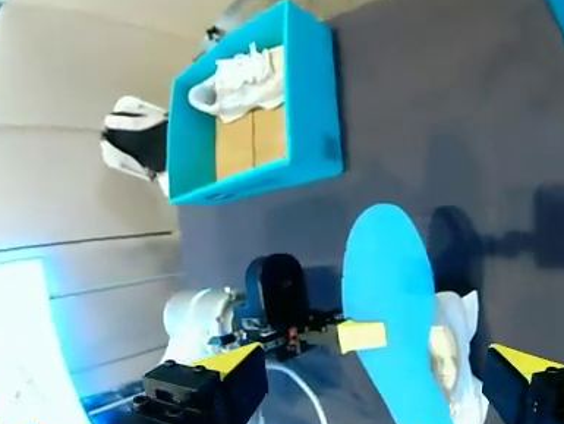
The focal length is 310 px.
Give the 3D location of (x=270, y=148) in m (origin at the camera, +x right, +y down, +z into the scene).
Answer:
(-0.028, -0.129, 0.635)

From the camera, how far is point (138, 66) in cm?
183.2

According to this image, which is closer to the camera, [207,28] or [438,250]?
[438,250]

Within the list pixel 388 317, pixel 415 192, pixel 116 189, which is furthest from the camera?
pixel 116 189

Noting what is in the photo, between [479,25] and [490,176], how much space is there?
257 millimetres

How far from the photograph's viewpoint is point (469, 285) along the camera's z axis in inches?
14.71

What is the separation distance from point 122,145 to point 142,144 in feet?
0.423

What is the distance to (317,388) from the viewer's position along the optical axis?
0.576 m

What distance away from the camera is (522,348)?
311 mm

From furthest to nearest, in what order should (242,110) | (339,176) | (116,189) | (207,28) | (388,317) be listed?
(207,28), (116,189), (242,110), (339,176), (388,317)

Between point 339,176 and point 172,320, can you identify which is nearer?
point 172,320

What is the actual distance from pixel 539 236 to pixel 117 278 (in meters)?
2.079

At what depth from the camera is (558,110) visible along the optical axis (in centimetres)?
28.0

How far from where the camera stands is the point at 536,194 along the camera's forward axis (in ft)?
1.011

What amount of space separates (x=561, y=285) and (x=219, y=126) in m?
0.788

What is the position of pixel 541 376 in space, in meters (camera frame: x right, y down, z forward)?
(0.072, 0.048, 0.056)

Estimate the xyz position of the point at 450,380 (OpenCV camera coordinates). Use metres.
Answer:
(0.211, 0.227, 0.320)

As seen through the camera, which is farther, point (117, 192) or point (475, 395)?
point (117, 192)

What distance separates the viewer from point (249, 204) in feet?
2.247

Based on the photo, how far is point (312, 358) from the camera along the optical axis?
22.78 inches

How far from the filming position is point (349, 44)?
516mm

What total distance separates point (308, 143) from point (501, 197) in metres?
0.290

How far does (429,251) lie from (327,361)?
306 millimetres
